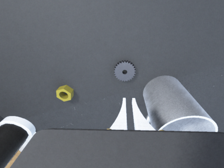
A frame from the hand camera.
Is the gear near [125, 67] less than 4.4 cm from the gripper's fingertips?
nope
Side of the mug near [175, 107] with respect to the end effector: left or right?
right
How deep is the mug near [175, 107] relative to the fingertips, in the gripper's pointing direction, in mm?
19 mm
